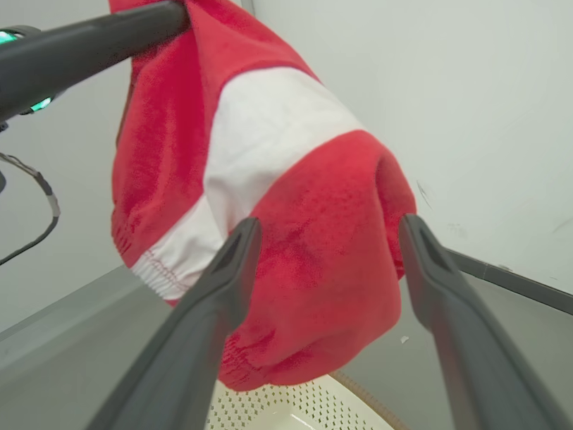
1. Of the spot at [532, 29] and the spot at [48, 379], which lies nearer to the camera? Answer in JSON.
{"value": "spot at [532, 29]"}
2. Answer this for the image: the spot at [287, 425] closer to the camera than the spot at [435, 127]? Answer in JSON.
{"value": true}
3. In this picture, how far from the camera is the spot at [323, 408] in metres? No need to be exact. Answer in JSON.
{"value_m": 0.47}
